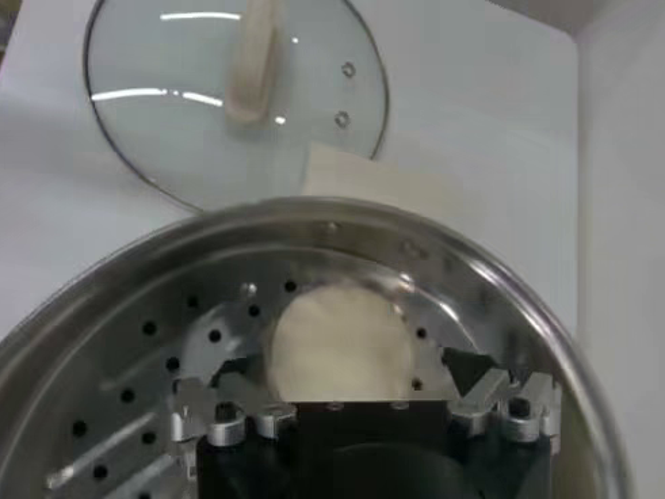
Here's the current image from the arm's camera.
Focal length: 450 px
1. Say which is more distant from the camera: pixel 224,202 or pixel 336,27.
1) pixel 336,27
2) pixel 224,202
1
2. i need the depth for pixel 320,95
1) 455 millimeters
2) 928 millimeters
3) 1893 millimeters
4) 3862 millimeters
1
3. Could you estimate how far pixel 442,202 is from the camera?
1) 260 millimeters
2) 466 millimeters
2
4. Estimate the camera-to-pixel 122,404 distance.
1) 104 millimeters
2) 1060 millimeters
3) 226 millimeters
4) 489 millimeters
3
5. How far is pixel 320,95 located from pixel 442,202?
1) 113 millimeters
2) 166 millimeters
2
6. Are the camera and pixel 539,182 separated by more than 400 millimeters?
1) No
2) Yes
2
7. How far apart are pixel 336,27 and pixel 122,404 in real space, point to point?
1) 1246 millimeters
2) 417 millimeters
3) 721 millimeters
2
